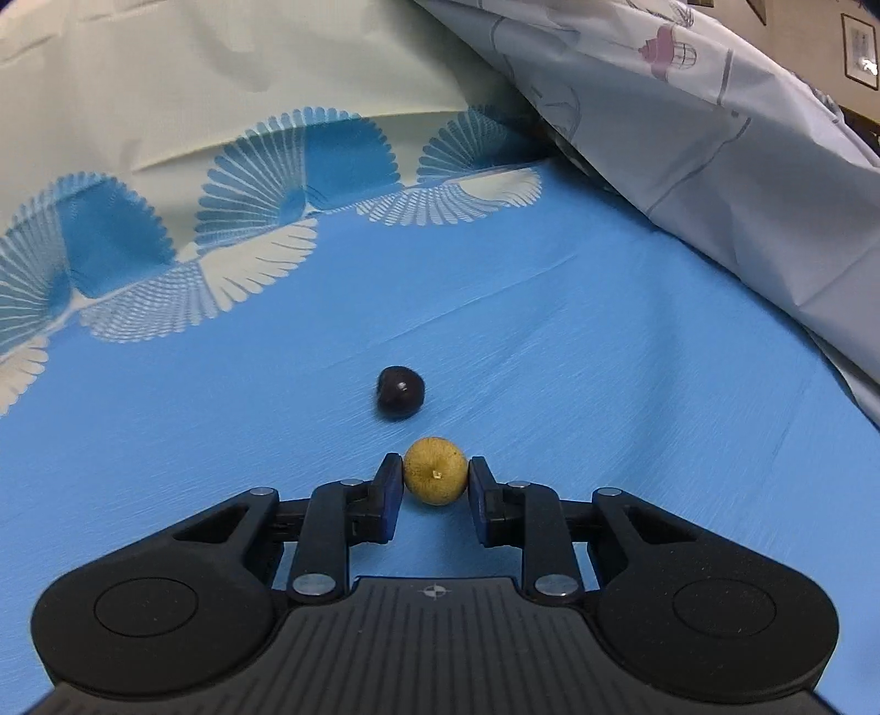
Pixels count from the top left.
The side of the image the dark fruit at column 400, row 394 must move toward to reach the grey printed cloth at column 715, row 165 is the right.
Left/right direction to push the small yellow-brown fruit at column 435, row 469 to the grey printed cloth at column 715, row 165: right.
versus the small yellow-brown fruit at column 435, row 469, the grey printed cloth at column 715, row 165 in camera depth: farther
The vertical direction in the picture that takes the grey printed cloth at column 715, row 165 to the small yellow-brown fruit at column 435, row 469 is down.
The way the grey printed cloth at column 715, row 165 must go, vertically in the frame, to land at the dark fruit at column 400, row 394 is down.
